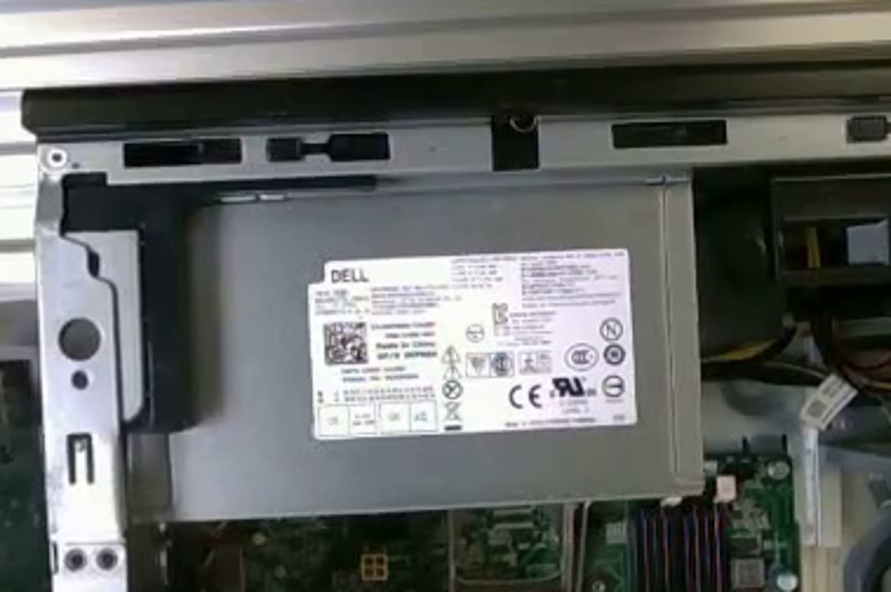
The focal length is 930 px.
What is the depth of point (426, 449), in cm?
22.4
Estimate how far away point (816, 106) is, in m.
0.214
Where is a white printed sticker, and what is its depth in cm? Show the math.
Position in the image: (478, 341)
Edge pixels: (312, 351), (631, 336)
Size in pixels = sqrt((631 - 312)^2 + (351 - 336)^2) = 319 px
True size ≈ 7.7 cm
Depth = focal length * true size / size in pixels = 930 * 7.7 / 319 = 22.4 cm
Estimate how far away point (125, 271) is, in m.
0.208
